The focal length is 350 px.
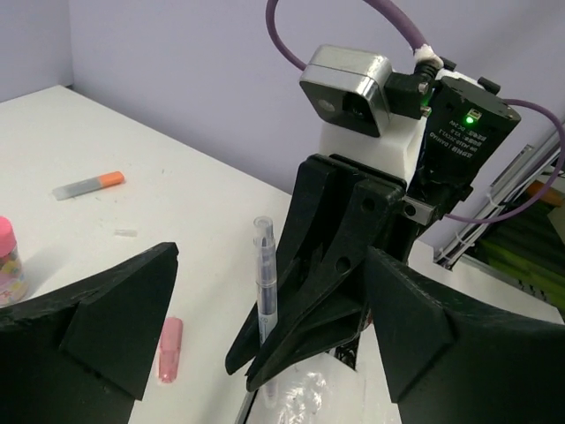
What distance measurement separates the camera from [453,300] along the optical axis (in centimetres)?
8.6

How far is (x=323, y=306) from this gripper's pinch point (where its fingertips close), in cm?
6.2

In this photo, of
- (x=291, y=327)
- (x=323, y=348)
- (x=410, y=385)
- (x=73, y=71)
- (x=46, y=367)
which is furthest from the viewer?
(x=73, y=71)

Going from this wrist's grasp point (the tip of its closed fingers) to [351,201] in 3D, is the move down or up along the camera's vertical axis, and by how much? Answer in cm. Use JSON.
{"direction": "up", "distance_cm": 2.3}

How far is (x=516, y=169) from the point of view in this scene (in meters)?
0.643

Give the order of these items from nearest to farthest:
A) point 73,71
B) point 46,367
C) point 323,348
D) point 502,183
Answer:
1. point 46,367
2. point 323,348
3. point 502,183
4. point 73,71

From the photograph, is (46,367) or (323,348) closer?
(46,367)

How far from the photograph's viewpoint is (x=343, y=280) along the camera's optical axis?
19.4cm

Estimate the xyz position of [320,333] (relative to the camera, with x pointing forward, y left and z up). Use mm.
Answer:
(203, -23, -69)

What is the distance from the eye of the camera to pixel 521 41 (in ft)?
1.780

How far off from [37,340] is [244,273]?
1.728 feet

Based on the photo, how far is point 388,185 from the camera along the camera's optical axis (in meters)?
0.175

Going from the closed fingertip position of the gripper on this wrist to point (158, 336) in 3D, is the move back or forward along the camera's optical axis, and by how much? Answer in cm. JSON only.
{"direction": "back", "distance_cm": 1.9}

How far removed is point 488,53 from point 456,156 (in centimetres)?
47.1

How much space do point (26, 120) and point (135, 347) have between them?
0.783 m

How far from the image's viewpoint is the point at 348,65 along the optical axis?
0.162m

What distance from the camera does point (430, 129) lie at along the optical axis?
22.3cm

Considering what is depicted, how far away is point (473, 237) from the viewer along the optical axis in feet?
2.369

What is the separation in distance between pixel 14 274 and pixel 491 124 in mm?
499

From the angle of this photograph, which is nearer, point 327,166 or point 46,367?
point 46,367

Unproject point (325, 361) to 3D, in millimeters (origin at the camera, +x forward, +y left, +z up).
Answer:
(508, -63, -215)

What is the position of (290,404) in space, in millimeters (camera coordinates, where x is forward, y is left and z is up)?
(447, -10, -245)

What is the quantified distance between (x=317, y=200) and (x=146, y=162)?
612mm

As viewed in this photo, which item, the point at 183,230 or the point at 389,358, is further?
the point at 183,230

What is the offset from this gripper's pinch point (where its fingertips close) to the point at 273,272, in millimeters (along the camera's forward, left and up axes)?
(6, -2, -9)

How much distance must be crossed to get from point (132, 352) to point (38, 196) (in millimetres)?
582

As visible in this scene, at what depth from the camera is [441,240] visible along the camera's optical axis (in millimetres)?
790
